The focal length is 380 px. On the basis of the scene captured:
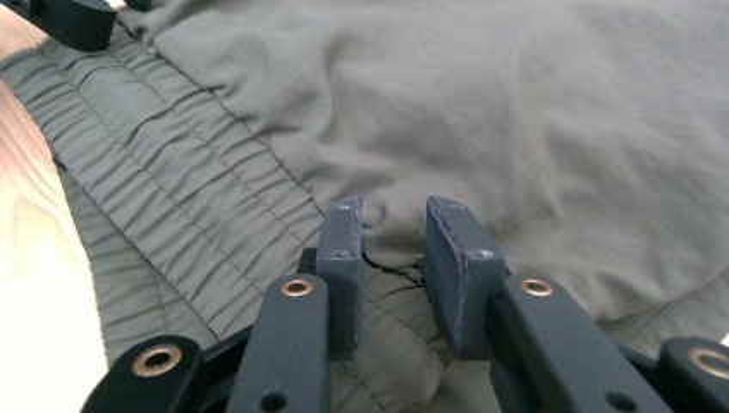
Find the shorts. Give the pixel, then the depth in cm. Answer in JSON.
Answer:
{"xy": [532, 110], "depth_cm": 12.1}

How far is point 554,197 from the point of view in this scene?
0.101 meters

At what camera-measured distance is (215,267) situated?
0.310ft

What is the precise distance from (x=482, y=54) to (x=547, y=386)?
0.372 ft

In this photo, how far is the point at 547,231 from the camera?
0.099 metres

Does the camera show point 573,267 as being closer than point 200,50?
Yes

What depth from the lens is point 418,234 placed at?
0.306 ft

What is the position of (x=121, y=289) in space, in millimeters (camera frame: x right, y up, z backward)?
(-63, -22, -96)

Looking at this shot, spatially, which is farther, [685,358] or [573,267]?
[573,267]

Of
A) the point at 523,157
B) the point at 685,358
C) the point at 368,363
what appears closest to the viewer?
the point at 685,358

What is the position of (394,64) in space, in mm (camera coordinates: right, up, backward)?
(10, 47, -125)

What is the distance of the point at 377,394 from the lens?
81 millimetres

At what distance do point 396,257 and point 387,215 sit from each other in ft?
0.034

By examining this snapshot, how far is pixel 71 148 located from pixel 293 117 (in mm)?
67

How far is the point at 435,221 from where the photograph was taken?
0.275 ft

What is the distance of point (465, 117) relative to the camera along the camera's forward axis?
120mm

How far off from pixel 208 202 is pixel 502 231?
0.082 metres

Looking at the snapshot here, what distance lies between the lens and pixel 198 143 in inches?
4.63
